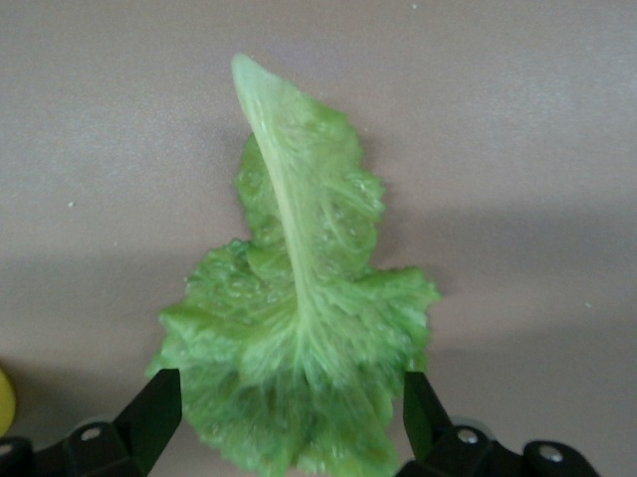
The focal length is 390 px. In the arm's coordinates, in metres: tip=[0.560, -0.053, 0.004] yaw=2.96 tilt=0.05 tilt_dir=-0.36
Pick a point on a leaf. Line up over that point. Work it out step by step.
Leaf: pixel (299, 328)
Where the gripper would land: (295, 380)
Gap right in the image ≈ 0.003 m
Gap up in the image ≈ 0.027 m
Image right, in the arm's axes = (cos(yaw), sin(yaw)) = (cos(2.96), sin(2.96)) = (-0.984, 0.181)
Image up, in the arm's axes = (-sin(yaw), cos(yaw)) = (-0.181, -0.984)
Move = gap right · image right + gap up · image up = 0.003 · (-0.984, 0.181) + 0.027 · (-0.181, -0.984) = (-0.008, -0.026) m
Target = tip + move = (0.560, -0.053) + (-0.008, -0.026) = (0.552, -0.079) m
Length of the move = √((-0.008)² + (-0.026)²) = 0.027 m
Lined up before moving (within 0.02 m)? 0.027 ≥ 0.02, so no
